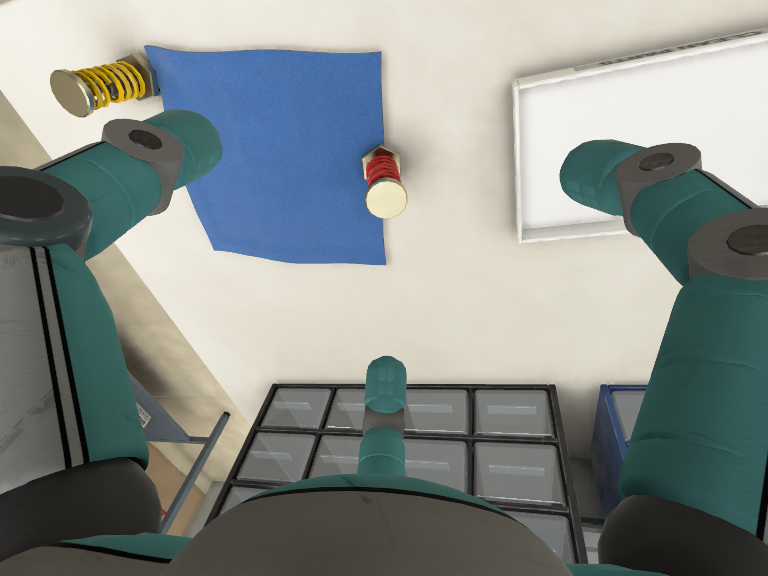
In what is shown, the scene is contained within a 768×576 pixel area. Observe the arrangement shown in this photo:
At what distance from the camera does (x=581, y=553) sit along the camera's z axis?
0.349 m

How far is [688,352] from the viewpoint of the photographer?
68 mm

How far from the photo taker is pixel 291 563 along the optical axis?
0.086 ft

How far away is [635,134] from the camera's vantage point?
0.972ft

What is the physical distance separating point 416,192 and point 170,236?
289 mm

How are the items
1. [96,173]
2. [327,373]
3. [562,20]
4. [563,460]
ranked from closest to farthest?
1. [96,173]
2. [562,20]
3. [563,460]
4. [327,373]

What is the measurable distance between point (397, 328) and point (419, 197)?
176 mm

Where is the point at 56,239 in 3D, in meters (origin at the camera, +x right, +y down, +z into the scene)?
(-0.063, -0.009, 0.076)

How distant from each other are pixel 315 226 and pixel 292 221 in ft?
0.080

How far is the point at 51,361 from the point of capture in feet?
0.198

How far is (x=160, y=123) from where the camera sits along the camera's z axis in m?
0.118

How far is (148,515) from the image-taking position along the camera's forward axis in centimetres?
5.8

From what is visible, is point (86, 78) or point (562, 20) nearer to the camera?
point (562, 20)

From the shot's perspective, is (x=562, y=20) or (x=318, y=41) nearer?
(x=562, y=20)

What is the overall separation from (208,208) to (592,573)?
1.415 feet

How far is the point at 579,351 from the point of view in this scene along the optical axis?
448mm

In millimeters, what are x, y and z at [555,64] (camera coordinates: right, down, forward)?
(122, -159, 280)

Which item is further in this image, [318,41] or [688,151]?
[318,41]

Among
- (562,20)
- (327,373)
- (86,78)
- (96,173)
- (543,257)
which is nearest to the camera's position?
(96,173)

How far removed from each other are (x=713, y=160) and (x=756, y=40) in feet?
0.278

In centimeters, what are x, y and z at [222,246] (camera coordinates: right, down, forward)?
(-18.0, -4.6, 43.8)

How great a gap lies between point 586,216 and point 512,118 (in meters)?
0.110

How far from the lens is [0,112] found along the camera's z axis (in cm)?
137.1
